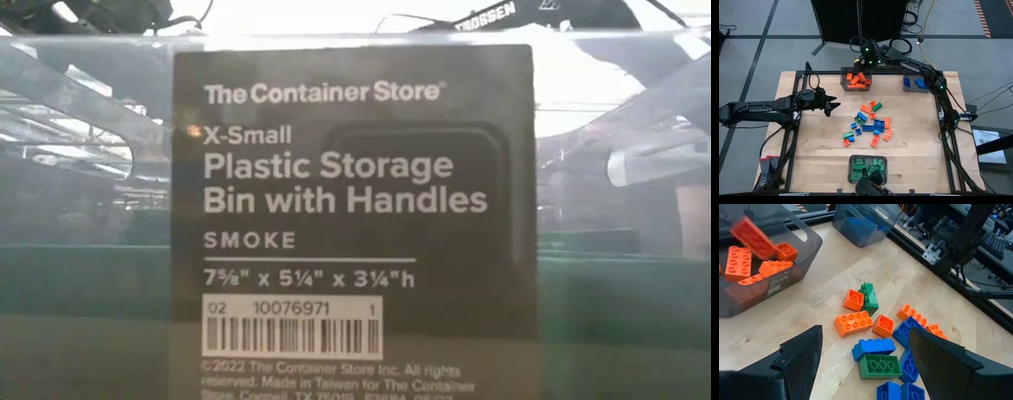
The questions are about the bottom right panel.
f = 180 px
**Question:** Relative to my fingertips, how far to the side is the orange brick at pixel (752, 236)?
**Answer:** Measured left/right from the fingertips, the orange brick at pixel (752, 236) sits 175 millimetres left.

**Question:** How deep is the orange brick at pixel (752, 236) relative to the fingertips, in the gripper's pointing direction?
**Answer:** The axial distance from the jaws to the orange brick at pixel (752, 236) is 226 millimetres.

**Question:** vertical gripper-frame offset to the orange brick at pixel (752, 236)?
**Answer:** From the hand camera's perspective, the orange brick at pixel (752, 236) is offset from the gripper centerline by 63 millimetres up.

